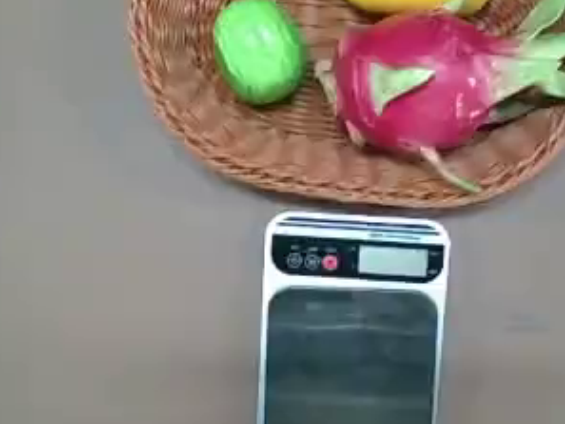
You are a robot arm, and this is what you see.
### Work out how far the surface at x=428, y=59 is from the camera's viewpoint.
Around 0.48 meters

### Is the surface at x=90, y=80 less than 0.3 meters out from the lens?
No

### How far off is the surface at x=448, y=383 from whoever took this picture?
Around 0.61 meters

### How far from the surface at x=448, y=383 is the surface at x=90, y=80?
Around 0.39 meters

